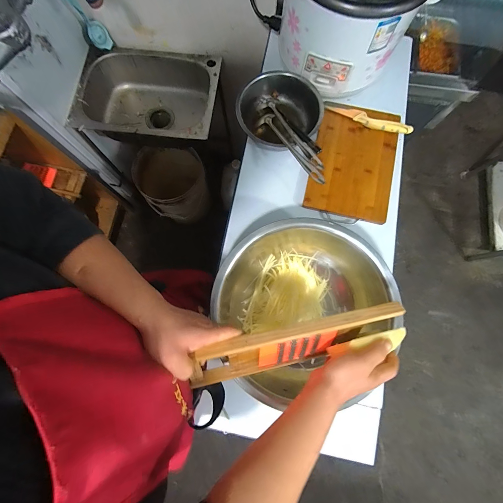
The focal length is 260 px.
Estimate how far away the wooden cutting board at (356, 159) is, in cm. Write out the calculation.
Edges: (360, 124), (340, 216)
Real span: about 23.7 cm
Apparent span = sqrt((360 - 340)^2 + (216 - 124)^2) = 94 px
Distance from the camera = focal length * real span / apparent span = 260 * 23.7 / 94 = 65.6 cm
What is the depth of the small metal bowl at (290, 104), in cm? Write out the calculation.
Edges: (235, 109), (324, 109)
Real span: about 22.2 cm
Apparent span = 324 - 235 = 89 px
Distance from the camera = focal length * real span / apparent span = 260 * 22.2 / 89 = 64.9 cm
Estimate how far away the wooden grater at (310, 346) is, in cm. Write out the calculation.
Edges: (193, 365), (403, 313)
Real span: about 33.6 cm
Apparent span = sqrt((403 - 193)^2 + (365 - 313)^2) = 216 px
Distance from the camera = focal length * real span / apparent span = 260 * 33.6 / 216 = 40.4 cm
